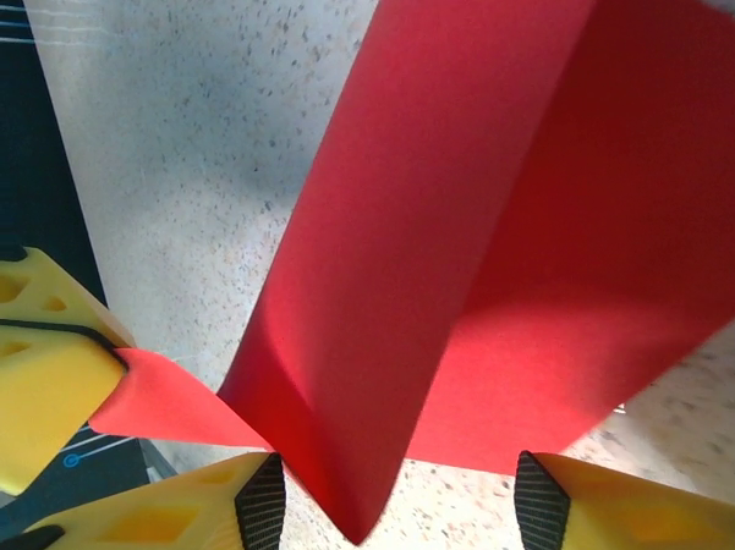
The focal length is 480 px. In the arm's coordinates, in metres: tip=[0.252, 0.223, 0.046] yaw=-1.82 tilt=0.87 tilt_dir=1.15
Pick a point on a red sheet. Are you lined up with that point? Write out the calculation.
Red sheet: at (539, 208)
Spot straight below the gripper: (512, 410)
Offset right in the picture ≈ 0.006 m
Offset up in the picture ≈ 0.050 m
Picture right, in the arm's axes = (cos(yaw), sin(yaw)) = (cos(-1.82), sin(-1.82)) = (-0.247, -0.969)
Picture up, in the arm's axes = (-sin(yaw), cos(yaw)) = (0.969, -0.247)
Move = offset right · picture right + offset up · picture up = 0.006 · (-0.247, -0.969) + 0.050 · (0.969, -0.247) = (0.047, -0.018) m
New position = tip + move = (0.252, 0.223) + (0.047, -0.018) = (0.299, 0.205) m
Distance to move = √(0.047² + (-0.018)²) = 0.050 m
Lined up (within 0.02 m)? 0.050 ≥ 0.02, so no
